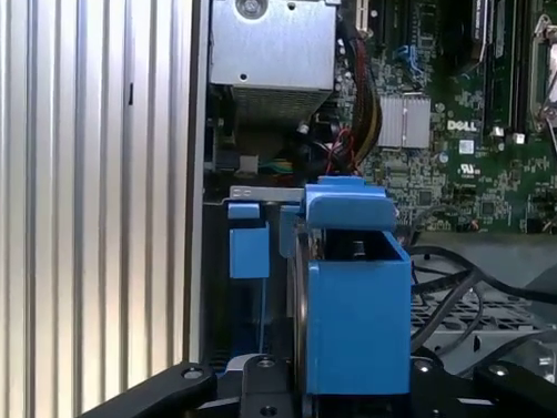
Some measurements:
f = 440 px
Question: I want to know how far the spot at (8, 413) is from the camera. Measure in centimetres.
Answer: 37.0 cm

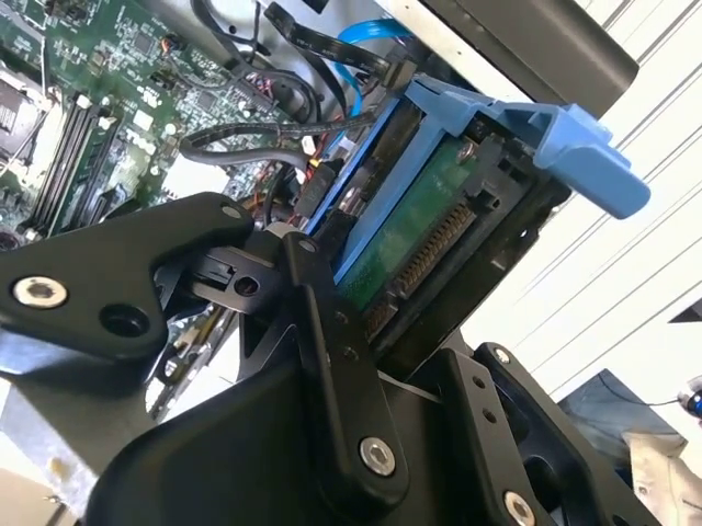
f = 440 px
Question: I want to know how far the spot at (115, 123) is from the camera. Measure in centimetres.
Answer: 35.4 cm

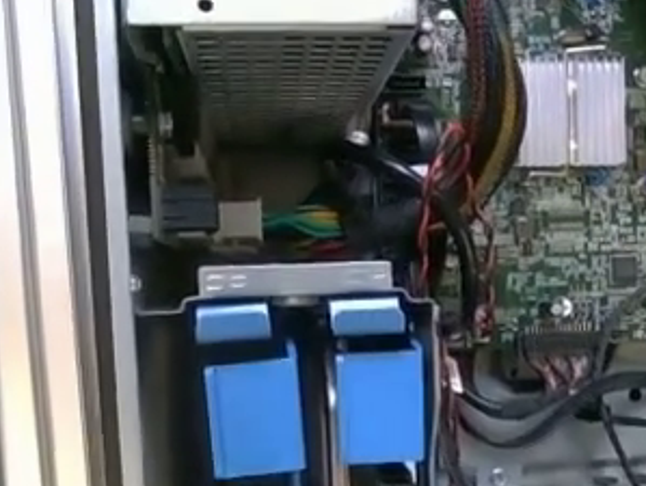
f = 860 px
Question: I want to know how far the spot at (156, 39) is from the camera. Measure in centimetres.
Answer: 19.9 cm

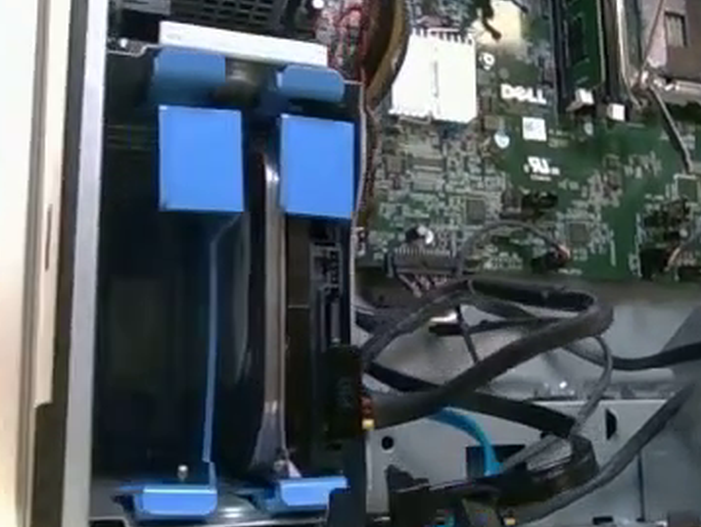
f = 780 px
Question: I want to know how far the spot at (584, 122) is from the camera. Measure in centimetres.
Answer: 40.3 cm

